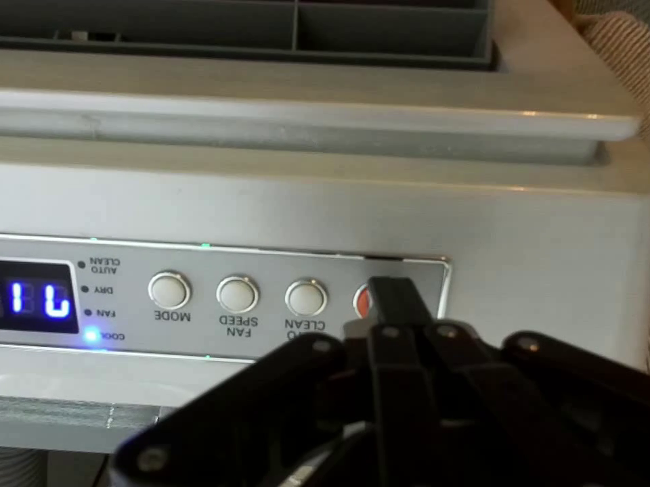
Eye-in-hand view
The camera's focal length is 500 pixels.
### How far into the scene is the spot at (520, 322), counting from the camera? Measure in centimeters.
19.0 cm

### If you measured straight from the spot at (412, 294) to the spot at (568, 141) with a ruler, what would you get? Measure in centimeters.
8.3 cm

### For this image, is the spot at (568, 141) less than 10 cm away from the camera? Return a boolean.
false

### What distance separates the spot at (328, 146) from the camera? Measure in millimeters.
180 mm

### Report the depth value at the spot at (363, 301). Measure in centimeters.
18.5 cm

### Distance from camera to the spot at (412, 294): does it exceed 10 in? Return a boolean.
false

